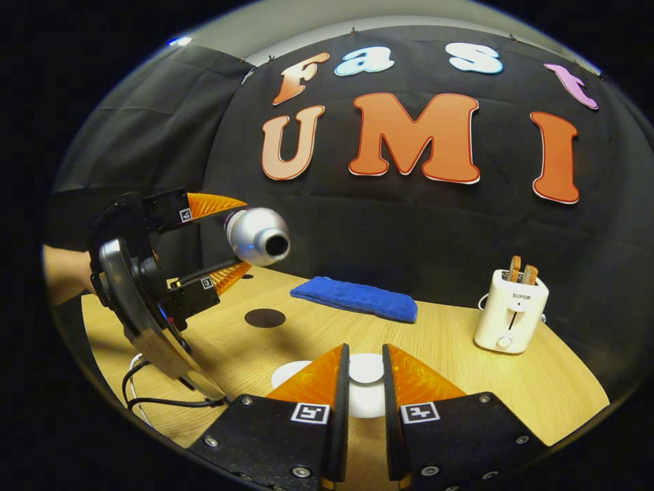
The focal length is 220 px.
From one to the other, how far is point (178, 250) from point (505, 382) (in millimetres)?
1176

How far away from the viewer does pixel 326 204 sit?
0.656 metres

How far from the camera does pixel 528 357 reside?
216 millimetres

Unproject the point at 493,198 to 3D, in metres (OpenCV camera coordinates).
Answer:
(0.382, -0.131, 0.387)

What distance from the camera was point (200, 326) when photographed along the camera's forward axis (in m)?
0.377

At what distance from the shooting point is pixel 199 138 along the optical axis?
848 millimetres

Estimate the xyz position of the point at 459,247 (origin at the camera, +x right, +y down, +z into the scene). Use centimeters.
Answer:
(32.8, 0.5, 46.9)

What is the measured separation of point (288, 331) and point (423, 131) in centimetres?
62.1

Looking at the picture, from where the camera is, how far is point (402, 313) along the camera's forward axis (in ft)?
1.535

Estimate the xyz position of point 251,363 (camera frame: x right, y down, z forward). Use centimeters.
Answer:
(-13.1, 21.0, 28.9)

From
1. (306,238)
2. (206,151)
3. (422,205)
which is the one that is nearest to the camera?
(422,205)

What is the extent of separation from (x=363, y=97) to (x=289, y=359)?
76.5 cm

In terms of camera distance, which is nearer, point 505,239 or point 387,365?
point 387,365

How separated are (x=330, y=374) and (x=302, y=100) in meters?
0.877

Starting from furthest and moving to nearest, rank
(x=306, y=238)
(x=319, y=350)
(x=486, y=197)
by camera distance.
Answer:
(x=306, y=238)
(x=486, y=197)
(x=319, y=350)

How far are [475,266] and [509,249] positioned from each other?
105mm

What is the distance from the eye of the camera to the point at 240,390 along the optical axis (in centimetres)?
21.8

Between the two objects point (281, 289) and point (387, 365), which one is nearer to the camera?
point (387, 365)

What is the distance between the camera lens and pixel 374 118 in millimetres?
511

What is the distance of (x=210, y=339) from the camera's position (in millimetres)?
338

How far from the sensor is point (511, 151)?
321mm

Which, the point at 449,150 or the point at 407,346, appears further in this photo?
the point at 449,150

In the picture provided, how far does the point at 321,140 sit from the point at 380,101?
0.761 feet
